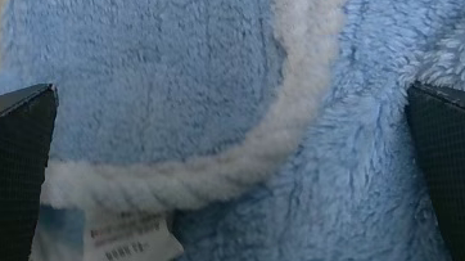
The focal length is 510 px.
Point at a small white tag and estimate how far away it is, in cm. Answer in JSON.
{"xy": [131, 244], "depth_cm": 9.2}
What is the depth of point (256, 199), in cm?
9.0
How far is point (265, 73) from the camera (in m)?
0.098
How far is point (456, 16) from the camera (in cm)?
9.7
